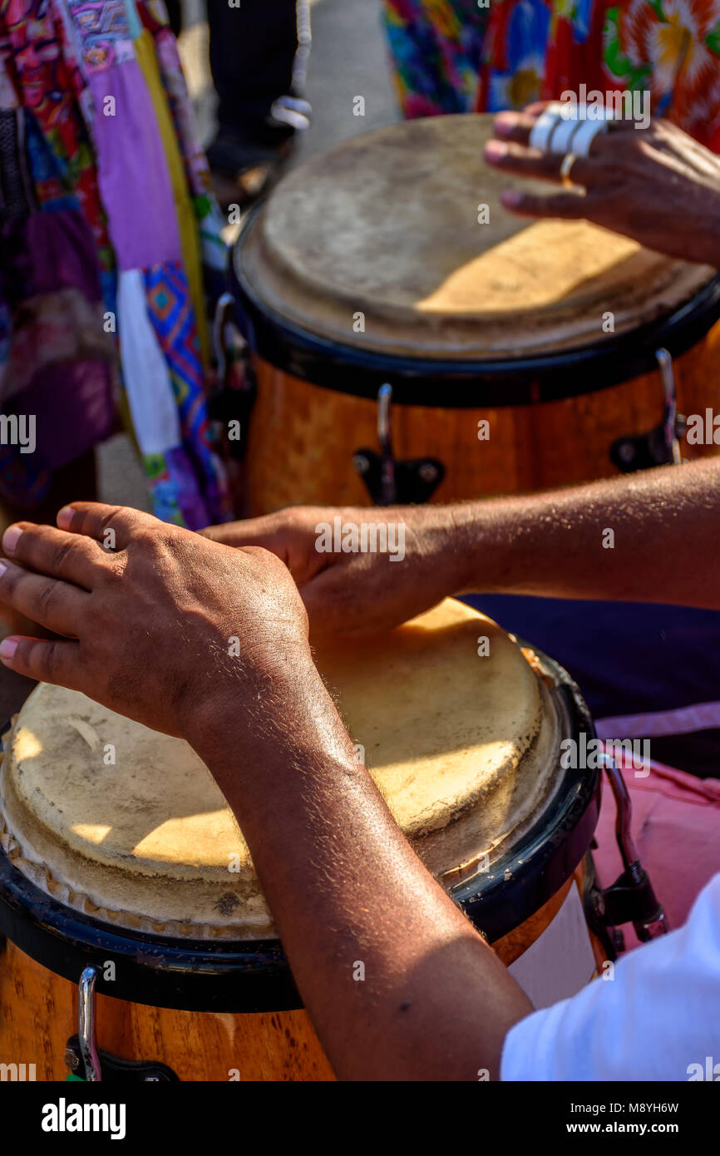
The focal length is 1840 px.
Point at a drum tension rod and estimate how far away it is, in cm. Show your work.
Position in the image: (633, 877)
Endpoints: (607, 755), (642, 940)
Size in pixels = sqrt((642 - 607)^2 + (940 - 755)^2) = 188 px
Real size ≈ 10.0 cm
Depth = focal length * real size / size in pixels = 1840 * 10.0 / 188 = 97.9 cm
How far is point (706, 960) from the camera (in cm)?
73.0
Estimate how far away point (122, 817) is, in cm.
89.7
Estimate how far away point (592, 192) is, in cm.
128.9
